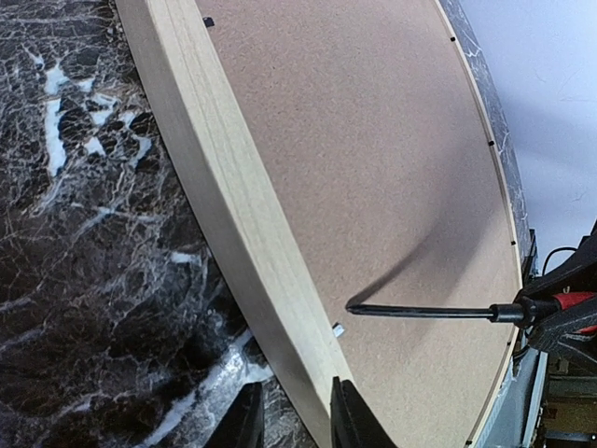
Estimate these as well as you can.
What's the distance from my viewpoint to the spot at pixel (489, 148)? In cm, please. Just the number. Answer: 30.2
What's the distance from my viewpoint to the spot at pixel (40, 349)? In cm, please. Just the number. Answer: 7.1
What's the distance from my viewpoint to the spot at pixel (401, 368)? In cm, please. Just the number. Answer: 15.3
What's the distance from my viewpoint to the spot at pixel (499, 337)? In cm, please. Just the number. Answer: 27.2
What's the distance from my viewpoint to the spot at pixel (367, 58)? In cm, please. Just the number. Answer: 16.6
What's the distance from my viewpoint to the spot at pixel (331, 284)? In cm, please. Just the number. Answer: 12.7
